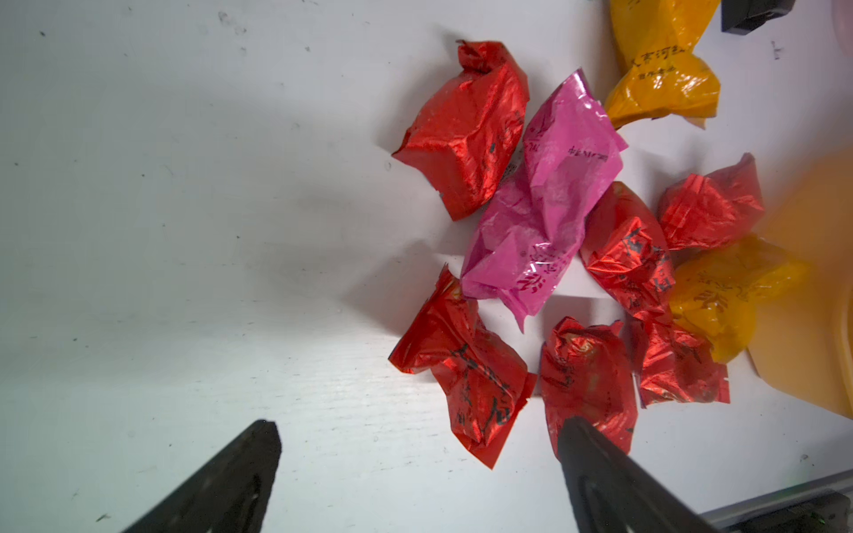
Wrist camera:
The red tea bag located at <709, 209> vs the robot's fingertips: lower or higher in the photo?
higher

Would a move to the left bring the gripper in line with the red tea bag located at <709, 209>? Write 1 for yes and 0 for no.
0

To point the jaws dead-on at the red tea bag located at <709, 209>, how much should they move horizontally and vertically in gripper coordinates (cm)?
right by 18.7 centimetres; up by 2.9 centimetres

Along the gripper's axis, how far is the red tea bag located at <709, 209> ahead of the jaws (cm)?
12.6 centimetres

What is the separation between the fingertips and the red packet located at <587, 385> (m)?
0.128 metres

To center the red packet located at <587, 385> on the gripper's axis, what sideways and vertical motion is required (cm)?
right by 9.8 centimetres; down by 5.3 centimetres

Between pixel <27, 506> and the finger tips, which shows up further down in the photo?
pixel <27, 506>

